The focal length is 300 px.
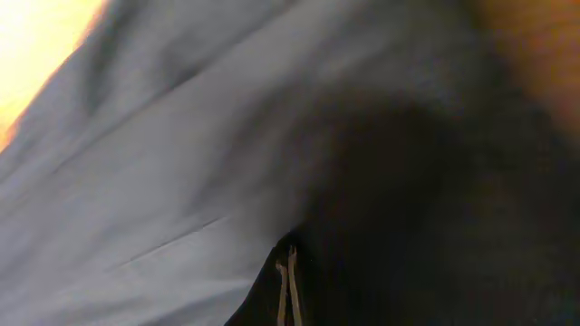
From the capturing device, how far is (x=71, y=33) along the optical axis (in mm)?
148

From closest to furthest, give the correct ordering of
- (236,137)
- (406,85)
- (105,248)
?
1. (406,85)
2. (236,137)
3. (105,248)

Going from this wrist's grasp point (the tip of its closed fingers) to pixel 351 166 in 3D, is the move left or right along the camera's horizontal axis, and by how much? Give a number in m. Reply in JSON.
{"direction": "right", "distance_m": 0.021}

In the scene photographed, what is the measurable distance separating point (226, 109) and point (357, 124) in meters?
0.053

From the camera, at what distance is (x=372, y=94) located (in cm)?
9.2

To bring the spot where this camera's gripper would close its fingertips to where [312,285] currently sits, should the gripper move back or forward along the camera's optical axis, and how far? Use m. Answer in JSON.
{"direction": "back", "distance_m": 0.028}

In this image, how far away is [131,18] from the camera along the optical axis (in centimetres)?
13.2

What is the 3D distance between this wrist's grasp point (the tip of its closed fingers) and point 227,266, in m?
0.033

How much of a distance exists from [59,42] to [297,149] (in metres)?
0.145

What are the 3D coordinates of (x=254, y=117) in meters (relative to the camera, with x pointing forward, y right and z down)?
(0.111, -0.012, -0.017)

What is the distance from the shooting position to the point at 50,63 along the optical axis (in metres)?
0.156

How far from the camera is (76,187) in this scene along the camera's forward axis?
15.2cm

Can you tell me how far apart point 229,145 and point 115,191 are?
69 mm

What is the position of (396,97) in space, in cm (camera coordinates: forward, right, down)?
(8.9, 3.3, -2.0)

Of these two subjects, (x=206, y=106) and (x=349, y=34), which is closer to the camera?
(x=349, y=34)

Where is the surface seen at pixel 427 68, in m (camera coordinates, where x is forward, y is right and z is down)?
(0.085, 0.041, -0.027)

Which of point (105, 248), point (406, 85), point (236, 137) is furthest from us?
point (105, 248)

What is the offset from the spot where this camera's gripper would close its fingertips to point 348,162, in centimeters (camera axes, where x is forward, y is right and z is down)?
(0.2, 2.0, -3.5)

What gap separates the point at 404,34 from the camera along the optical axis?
0.284ft

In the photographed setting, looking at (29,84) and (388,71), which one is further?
(29,84)

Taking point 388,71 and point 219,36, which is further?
point 219,36

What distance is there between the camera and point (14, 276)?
0.556 feet

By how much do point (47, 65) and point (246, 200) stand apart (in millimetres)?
139

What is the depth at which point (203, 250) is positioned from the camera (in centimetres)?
12.3

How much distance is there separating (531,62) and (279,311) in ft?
0.278

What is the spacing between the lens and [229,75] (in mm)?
115
